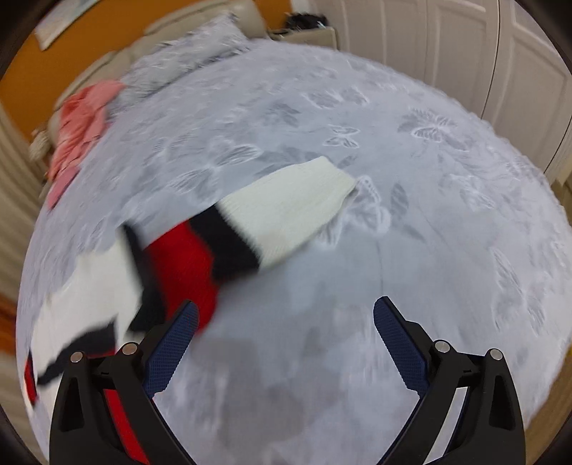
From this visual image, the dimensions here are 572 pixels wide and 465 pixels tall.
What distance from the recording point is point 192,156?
41.5cm

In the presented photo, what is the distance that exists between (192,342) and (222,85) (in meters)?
0.89

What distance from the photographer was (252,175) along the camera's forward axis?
33.3 cm

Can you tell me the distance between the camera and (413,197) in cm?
25.5

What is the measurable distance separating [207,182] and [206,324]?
234 mm

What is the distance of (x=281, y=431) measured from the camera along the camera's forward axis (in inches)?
5.97

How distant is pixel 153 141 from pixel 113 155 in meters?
0.28

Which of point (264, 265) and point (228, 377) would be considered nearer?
point (228, 377)

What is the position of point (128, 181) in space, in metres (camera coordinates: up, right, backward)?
(0.151, -0.404, -0.444)

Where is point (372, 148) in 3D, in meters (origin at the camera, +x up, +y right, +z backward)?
(0.150, 0.137, -0.318)

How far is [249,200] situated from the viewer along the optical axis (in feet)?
1.00

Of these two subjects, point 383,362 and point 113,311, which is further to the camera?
point 113,311

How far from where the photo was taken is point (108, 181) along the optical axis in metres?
0.49

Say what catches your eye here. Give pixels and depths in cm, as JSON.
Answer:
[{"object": "sleeve", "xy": [250, 233], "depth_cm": 27.3}]

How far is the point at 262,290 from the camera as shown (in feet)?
0.76

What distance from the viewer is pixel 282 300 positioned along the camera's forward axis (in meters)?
0.22

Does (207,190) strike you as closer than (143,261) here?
No

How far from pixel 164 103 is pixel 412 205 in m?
1.09
